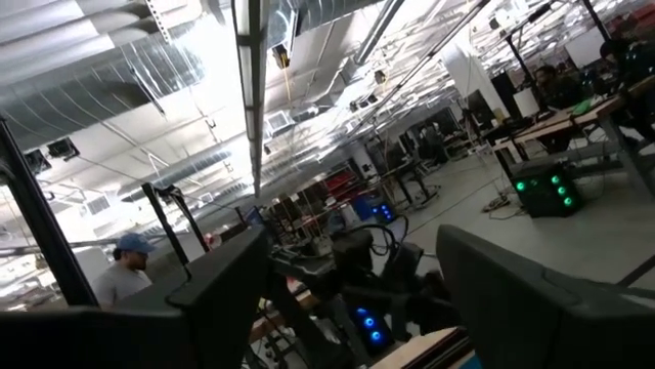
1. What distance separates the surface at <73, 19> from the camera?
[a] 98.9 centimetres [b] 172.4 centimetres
b
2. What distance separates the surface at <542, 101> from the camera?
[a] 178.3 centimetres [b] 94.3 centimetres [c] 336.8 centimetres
c
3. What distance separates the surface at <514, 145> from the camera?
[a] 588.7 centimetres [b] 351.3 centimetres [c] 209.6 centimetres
b
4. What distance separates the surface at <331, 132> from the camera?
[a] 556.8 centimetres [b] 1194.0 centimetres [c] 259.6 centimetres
a
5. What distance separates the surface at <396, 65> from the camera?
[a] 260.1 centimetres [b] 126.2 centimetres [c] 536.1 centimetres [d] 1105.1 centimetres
c
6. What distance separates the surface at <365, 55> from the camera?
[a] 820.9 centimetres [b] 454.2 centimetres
b
